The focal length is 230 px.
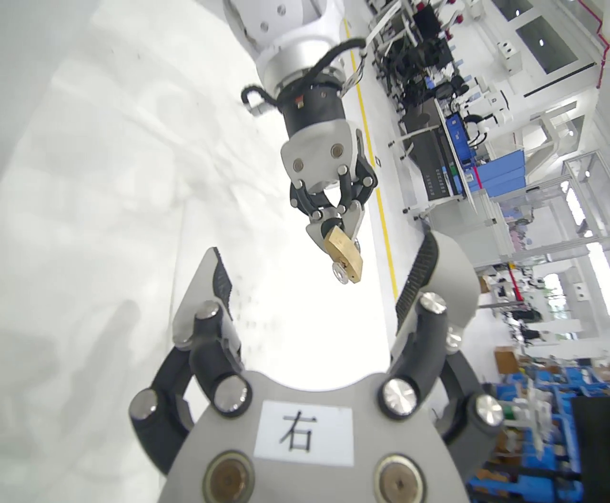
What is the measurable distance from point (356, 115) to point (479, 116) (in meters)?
2.18

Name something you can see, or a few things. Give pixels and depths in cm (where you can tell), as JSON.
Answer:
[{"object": "small brass padlock", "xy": [343, 250], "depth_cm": 18.5}, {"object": "silver key", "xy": [341, 272]}]

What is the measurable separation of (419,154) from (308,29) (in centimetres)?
352.8

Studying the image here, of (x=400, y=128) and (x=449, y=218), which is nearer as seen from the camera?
(x=449, y=218)

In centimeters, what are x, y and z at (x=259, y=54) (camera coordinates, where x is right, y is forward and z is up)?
(-4.8, 19.9, 16.9)

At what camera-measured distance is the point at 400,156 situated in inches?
141.32

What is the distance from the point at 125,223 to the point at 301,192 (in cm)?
19.6

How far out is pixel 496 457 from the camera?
197.2 cm

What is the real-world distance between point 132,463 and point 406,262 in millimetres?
2715

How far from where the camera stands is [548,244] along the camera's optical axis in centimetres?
258.1

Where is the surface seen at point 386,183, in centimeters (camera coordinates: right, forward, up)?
(96.4, 286.1, 69.9)

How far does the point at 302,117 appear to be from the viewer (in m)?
0.20

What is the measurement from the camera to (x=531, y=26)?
180.69 inches

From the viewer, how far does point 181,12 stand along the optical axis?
36.7cm

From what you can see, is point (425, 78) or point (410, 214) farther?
point (425, 78)

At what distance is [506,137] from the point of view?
5.75m

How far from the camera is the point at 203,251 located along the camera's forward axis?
0.28 metres

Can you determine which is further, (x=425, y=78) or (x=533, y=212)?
(x=425, y=78)
